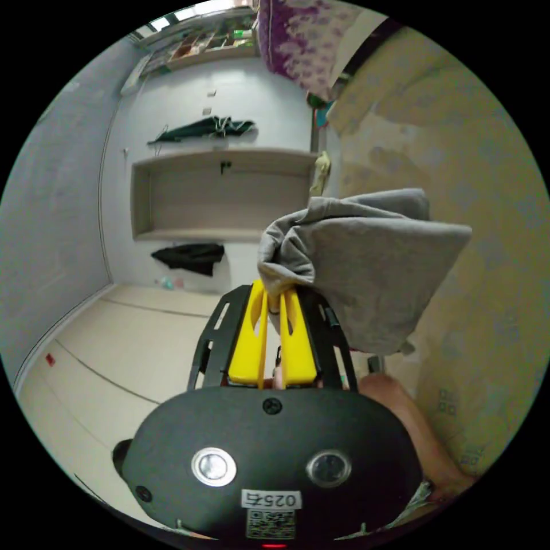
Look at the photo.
the spot at pixel (180, 299) distance from lens = 176.6 cm.
shallower of the spot at pixel (327, 167) and the spot at pixel (360, 172) = The spot at pixel (360, 172).
the spot at pixel (315, 189) distance from viewpoint = 129.0 cm.
the spot at pixel (209, 285)/the spot at pixel (172, 387) closer to camera = The spot at pixel (172, 387).
